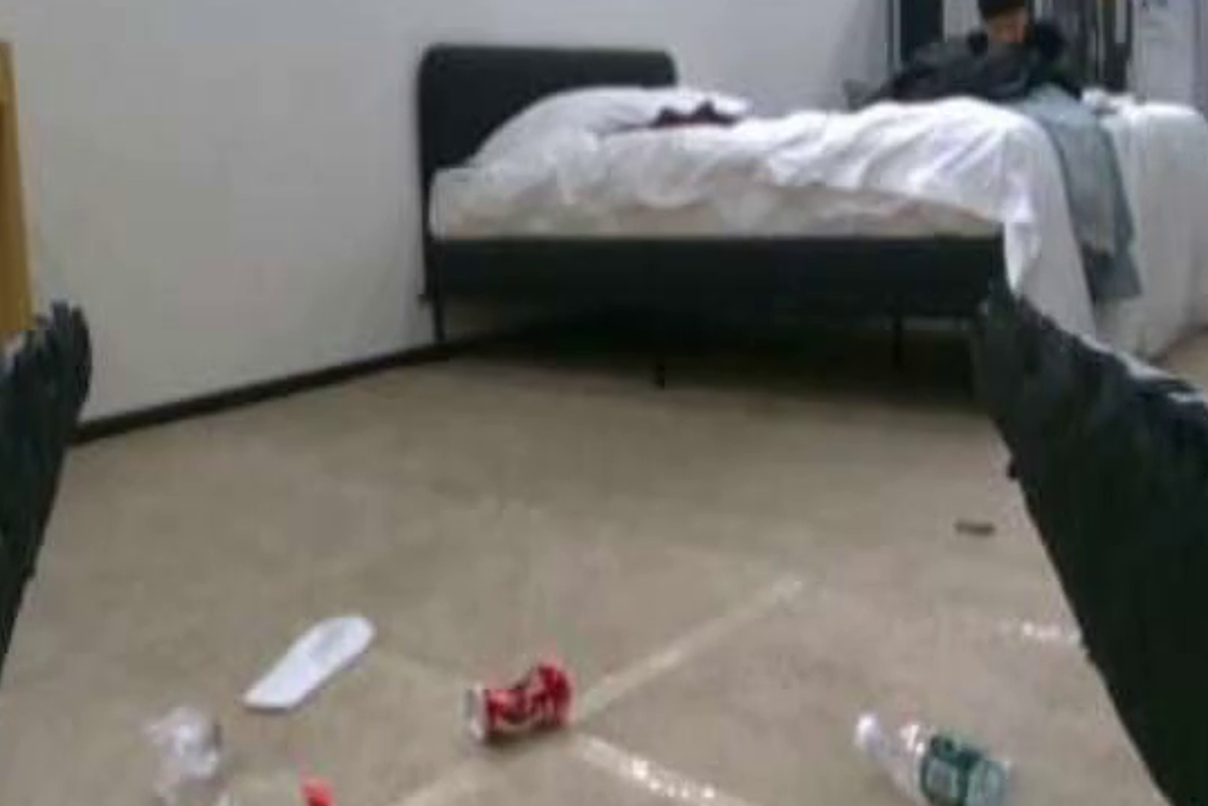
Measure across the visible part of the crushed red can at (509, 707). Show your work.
Physical size ≈ 13.1 cm
Edges: (466, 722), (570, 687)
Size in the image = √((570 - 466)² + (722 - 687)²) = 110 px
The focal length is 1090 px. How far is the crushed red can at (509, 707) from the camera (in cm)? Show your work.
Depth = focal length · physical size / size in the image = 1090 · 13.1 / 110 = 129.8 cm
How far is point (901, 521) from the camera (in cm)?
189.8
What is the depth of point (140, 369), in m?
3.049
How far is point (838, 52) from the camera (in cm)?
557.6
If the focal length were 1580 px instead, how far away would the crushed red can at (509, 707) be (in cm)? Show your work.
Depth = focal length · physical size / size in the image = 1580 · 13.1 / 110 = 188.2 cm
